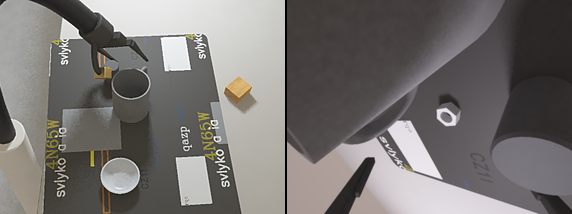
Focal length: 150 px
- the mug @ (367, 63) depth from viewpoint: 0.02 m.
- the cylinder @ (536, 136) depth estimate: 0.05 m.
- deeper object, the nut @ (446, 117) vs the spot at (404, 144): The spot at (404, 144).
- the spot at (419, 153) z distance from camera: 0.23 m.
